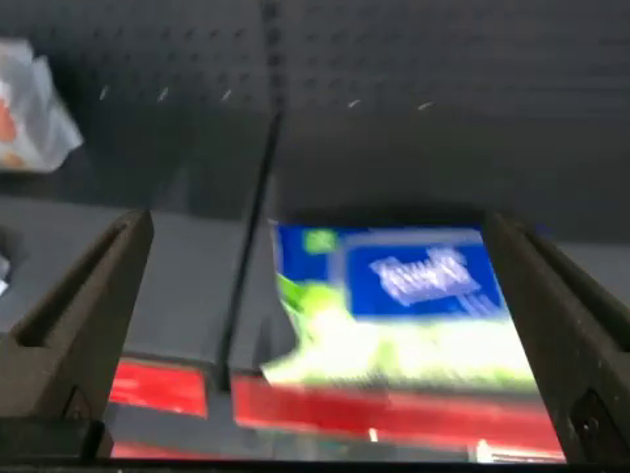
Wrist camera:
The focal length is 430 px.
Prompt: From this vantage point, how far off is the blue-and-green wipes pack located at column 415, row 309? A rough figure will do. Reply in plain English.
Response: Seen from the camera, the blue-and-green wipes pack located at column 415, row 309 lies at a depth of 28 centimeters.

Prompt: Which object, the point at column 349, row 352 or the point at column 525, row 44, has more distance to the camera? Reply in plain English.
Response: Of the point at column 349, row 352 and the point at column 525, row 44, the camera is farther from the point at column 525, row 44.

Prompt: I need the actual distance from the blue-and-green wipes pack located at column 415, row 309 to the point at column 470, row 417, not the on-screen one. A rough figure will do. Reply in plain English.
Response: Taking depth into account, the blue-and-green wipes pack located at column 415, row 309 and the point at column 470, row 417 are 8 centimeters apart.

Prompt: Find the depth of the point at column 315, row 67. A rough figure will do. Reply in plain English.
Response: The range from the camera to the point at column 315, row 67 is 40 centimeters.

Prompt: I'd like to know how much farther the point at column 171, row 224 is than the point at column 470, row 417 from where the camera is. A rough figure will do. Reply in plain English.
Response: How much farther the point at column 171, row 224 is than the point at column 470, row 417 from the camera: 9 centimeters.

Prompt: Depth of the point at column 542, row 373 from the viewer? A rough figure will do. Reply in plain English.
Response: The depth of the point at column 542, row 373 is 10 centimeters.

